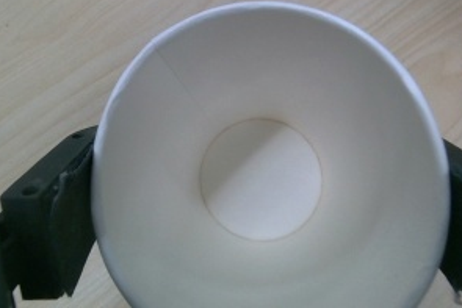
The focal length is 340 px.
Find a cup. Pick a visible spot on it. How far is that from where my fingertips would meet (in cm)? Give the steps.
Where the fingertips would meet: pixel (243, 143), depth: about 11.4 cm
Cup: pixel (270, 160), depth: about 11.9 cm
Forward = object depth - fingertip depth = 11.9 - 11.4 = 0.5 cm
Right of the fingertips: about 1.0 cm
Down from the fingertips: about 0.6 cm
Straight-line distance = sqrt(forward^2 + right^2 + down^2) = sqrt(0.5^2 + 1.0^2 + 0.6^2) = 1.3 cm
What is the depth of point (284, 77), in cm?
9.4
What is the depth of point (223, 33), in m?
0.082
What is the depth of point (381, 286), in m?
0.067
